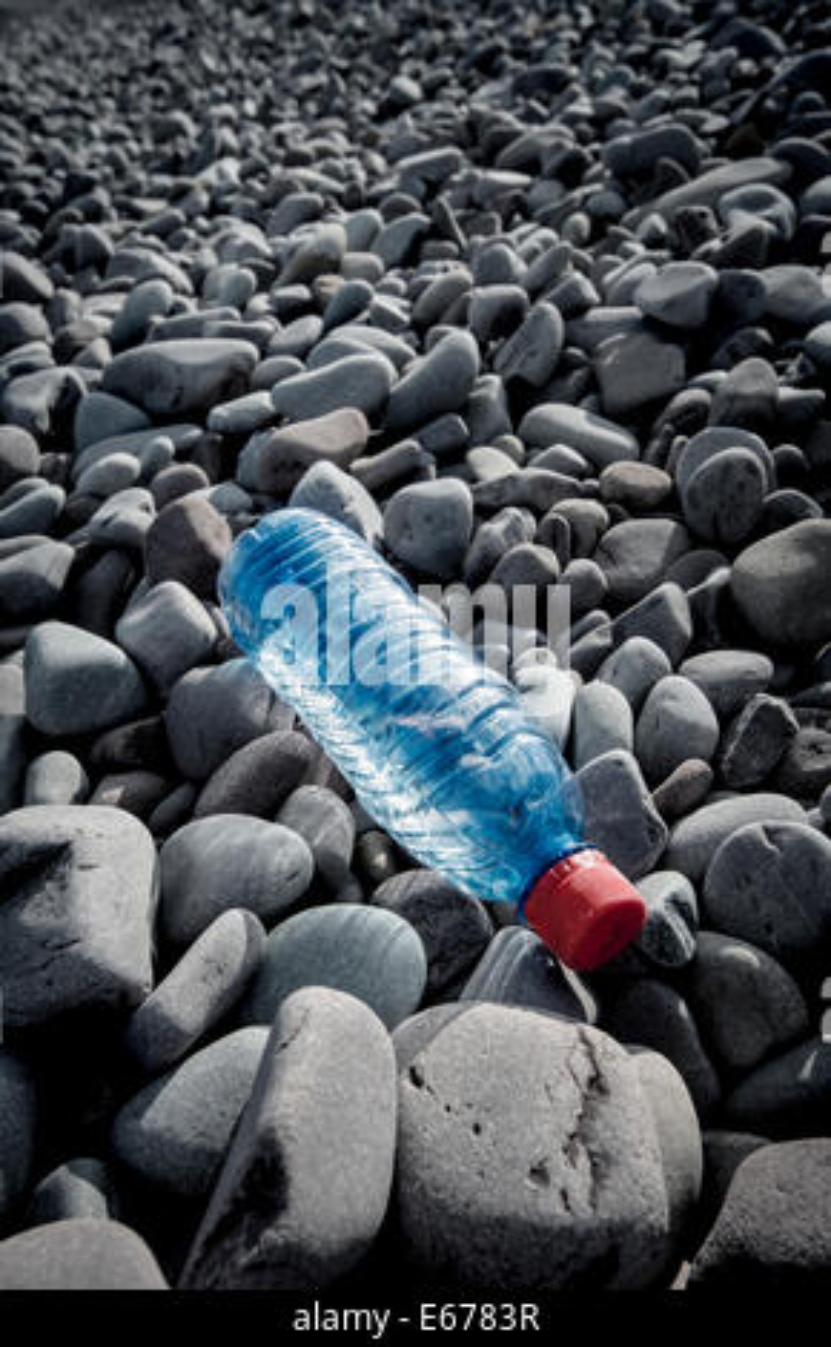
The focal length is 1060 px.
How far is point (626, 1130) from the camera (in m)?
0.253
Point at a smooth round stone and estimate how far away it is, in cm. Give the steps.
Pixel: (305, 1156)
Opposite edges: (259, 1288), (356, 1001)
Size in the image = √((356 - 259)² + (1288 - 1001)²) = 303 px
Actual size ≈ 6.9 cm
Depth = focal length · actual size / size in the image = 1060 · 6.9 / 303 = 24.1 cm
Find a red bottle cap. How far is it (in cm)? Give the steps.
Pixel: (585, 909)
Opposite edges: (534, 887), (637, 932)
Size in the image = √((637 - 534)² + (932 - 887)²) = 112 px
Actual size ≈ 3.0 cm
Depth = focal length · actual size / size in the image = 1060 · 3.0 / 112 = 28.4 cm
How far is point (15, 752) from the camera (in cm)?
39.1
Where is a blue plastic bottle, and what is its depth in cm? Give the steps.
Pixel: (422, 732)
Opposite edges: (250, 531), (617, 950)
Size in the image = √((617 - 250)² + (950 - 531)²) = 557 px
Actual size ≈ 18.5 cm
Depth = focal length · actual size / size in the image = 1060 · 18.5 / 557 = 35.2 cm
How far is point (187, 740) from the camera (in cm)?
38.9
